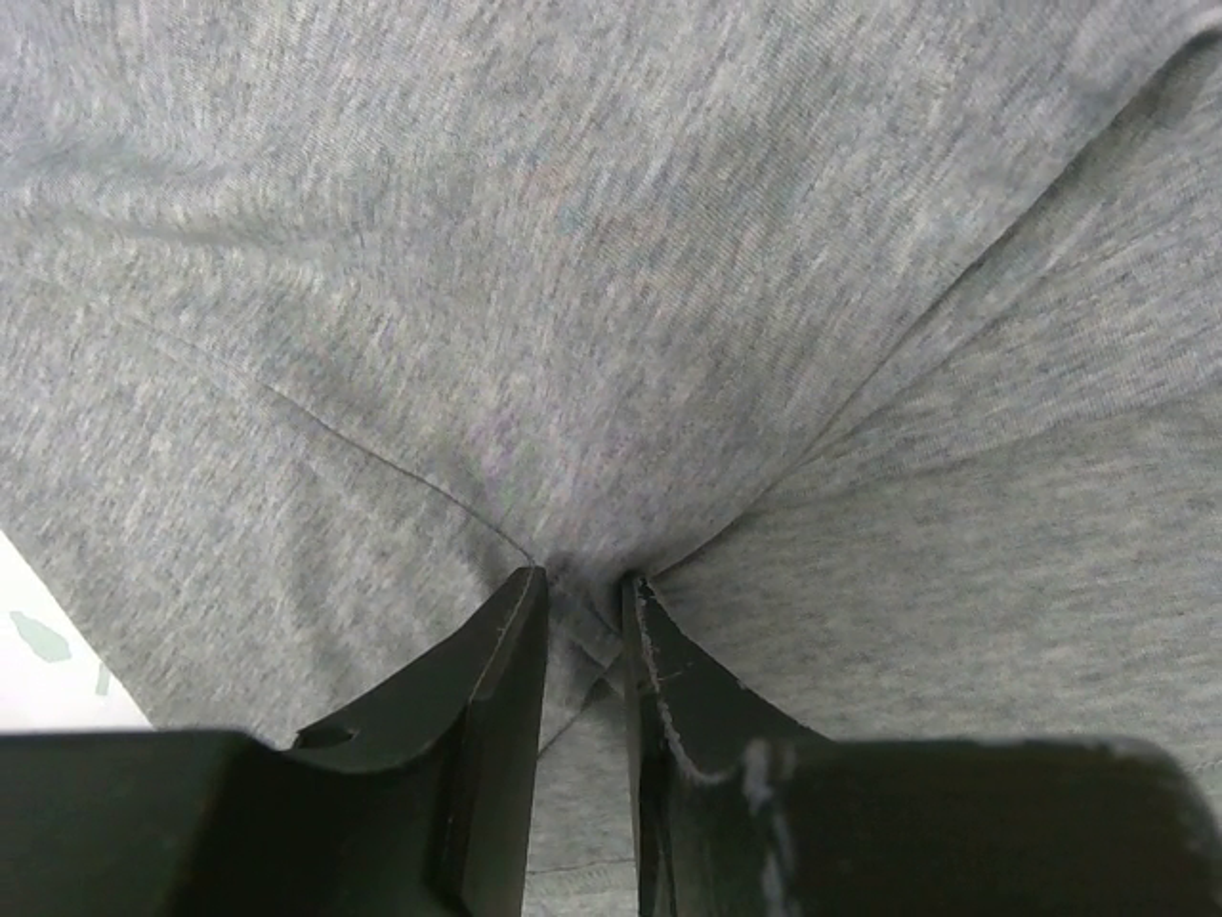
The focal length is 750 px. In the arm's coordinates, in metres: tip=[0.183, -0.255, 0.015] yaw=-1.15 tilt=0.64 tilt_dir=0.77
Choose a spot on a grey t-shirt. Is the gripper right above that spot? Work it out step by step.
Grey t-shirt: pixel (631, 287)
Spot straight below the gripper: (583, 586)
Offset right in the image ≈ 0.011 m
Offset up in the image ≈ 0.058 m
Image right, in the arm's axes = (cos(yaw), sin(yaw)) = (cos(-1.15), sin(-1.15)) = (0.408, -0.913)
Image up, in the arm's axes = (-sin(yaw), cos(yaw)) = (0.913, 0.408)
Move = offset right × image right + offset up × image up = 0.011 × (0.408, -0.913) + 0.058 × (0.913, 0.408) = (0.057, 0.014) m
Target = tip + move = (0.183, -0.255) + (0.057, 0.014) = (0.240, -0.241) m
Distance to move = √(0.057² + 0.014²) = 0.059 m
Lined up (within 0.02 m)? 0.059 ≥ 0.02, so no
